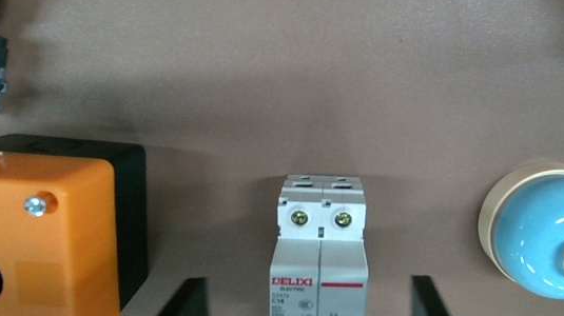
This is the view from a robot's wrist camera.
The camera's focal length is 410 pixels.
### TCP to the circuit breaker near x=319, y=268, side/vertical/depth components in millimeters? Digits only. Use signs: + is right and up and forward.
(5, 15, -13)

